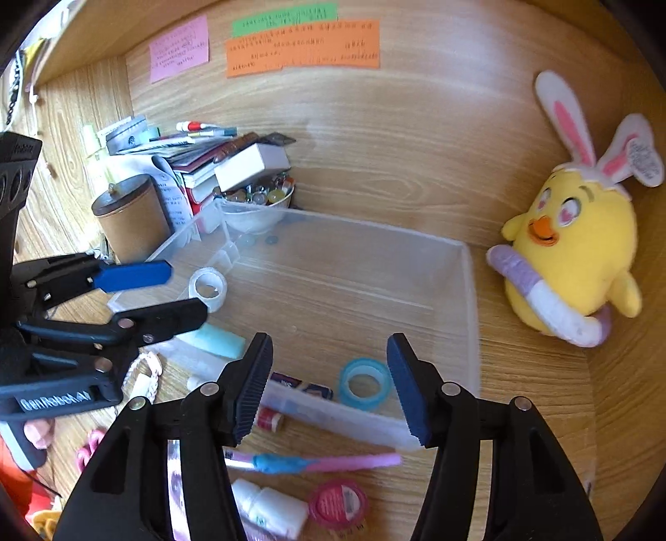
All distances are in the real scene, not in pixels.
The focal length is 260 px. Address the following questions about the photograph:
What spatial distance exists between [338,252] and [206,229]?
0.14 m

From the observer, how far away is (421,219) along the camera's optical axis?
0.32 m

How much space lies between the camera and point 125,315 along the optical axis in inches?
3.55

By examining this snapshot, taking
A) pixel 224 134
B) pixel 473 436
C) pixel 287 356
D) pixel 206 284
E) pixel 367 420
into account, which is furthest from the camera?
pixel 224 134

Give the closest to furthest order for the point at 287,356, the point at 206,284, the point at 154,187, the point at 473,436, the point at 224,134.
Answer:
the point at 473,436 < the point at 287,356 < the point at 206,284 < the point at 154,187 < the point at 224,134

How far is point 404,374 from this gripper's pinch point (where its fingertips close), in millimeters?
48

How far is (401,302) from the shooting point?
0.25 m

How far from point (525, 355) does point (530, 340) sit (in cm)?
2.4

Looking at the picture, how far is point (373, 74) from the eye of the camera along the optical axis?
0.22 metres

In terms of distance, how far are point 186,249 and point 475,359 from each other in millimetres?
257

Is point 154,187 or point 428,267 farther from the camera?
point 154,187

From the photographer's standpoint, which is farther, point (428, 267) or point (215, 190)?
point (215, 190)

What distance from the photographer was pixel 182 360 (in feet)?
0.59

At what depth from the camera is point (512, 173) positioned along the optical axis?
0.23 metres

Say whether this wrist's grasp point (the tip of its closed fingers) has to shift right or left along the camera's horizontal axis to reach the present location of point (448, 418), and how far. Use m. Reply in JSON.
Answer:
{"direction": "right", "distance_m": 0.035}

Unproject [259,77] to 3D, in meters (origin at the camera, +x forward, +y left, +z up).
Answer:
(0.254, 0.089, 0.260)

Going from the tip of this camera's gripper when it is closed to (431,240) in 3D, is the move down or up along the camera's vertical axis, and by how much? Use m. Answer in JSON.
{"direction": "up", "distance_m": 0.067}

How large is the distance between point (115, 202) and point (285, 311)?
230mm

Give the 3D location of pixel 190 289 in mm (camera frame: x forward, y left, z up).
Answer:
(211, 125, -12)

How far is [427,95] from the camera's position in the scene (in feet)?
0.71

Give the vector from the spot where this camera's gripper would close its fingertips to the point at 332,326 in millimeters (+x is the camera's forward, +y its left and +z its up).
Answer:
(102, -3, -9)

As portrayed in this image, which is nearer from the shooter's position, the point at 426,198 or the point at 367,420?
the point at 367,420

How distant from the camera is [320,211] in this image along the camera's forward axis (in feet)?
1.20

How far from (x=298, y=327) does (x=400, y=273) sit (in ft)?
0.36

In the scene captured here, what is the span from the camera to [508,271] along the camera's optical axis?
18.8 centimetres

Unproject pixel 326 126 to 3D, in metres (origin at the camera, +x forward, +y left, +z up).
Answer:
(0.282, 0.002, 0.187)

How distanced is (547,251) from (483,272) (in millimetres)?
116
